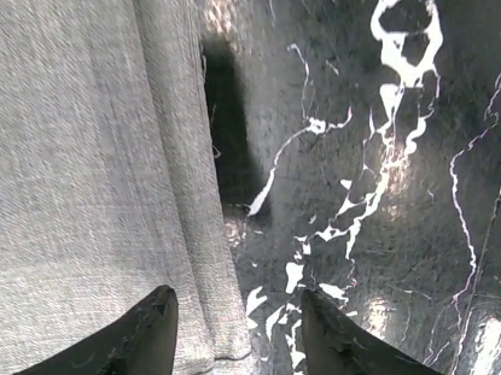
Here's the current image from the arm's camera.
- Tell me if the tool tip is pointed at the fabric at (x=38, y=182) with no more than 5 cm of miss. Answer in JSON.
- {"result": false}
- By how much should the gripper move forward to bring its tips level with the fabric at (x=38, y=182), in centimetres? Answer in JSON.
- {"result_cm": 3.0}
